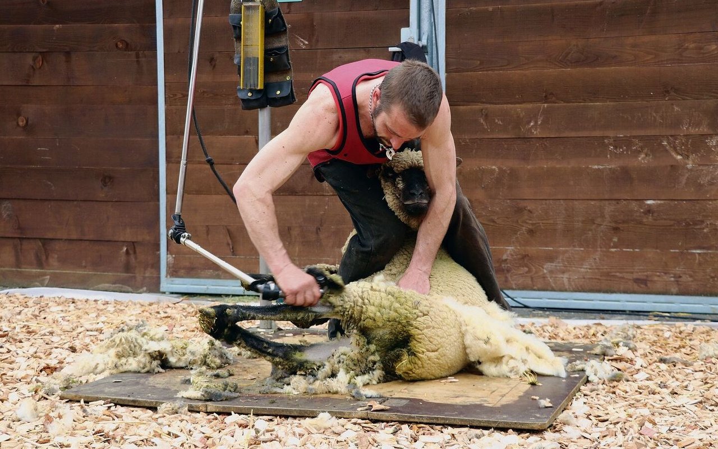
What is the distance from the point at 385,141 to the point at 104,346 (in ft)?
5.06

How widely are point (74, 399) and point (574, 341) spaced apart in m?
2.53

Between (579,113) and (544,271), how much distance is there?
1.01 m

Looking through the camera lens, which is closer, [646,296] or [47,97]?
[646,296]

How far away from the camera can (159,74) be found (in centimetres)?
543

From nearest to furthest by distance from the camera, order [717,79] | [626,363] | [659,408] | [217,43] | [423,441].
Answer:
[423,441] → [659,408] → [626,363] → [717,79] → [217,43]

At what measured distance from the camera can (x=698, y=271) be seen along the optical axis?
4.64 meters

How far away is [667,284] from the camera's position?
4699mm

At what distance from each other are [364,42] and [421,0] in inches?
22.2

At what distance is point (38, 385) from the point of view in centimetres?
300

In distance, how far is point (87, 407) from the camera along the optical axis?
2.75 meters

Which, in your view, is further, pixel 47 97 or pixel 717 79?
pixel 47 97

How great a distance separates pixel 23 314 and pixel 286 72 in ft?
7.48

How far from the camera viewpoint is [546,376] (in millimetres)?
3088

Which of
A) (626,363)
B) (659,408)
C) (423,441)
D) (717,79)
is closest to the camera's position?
(423,441)

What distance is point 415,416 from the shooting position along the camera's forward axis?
252cm

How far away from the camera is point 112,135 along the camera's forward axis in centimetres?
560

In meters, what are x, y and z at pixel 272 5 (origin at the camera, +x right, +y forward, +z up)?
(-0.41, 3.67, 1.05)

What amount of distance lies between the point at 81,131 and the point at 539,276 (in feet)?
11.3

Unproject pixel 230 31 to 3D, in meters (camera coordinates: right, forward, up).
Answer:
(-0.89, 5.33, 1.34)

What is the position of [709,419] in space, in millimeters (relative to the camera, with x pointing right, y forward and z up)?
(1227, 2689, -683)

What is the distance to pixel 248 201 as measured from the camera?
277 centimetres

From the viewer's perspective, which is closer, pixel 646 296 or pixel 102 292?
pixel 646 296
